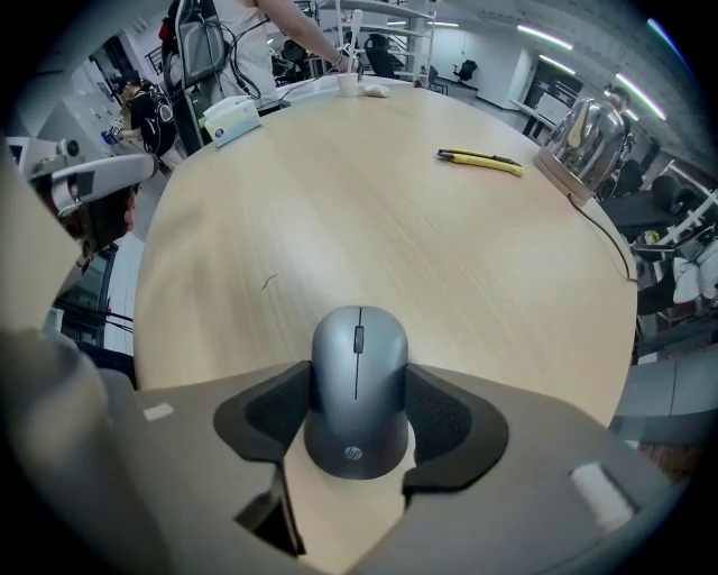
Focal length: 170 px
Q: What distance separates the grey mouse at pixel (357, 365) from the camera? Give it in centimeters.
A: 8.8 cm
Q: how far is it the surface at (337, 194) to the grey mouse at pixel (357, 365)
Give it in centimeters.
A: 17.0 cm
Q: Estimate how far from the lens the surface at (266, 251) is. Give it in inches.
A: 6.0 in
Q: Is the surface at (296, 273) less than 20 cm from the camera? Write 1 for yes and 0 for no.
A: 1
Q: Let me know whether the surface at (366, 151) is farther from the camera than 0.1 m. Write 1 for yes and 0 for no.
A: 1
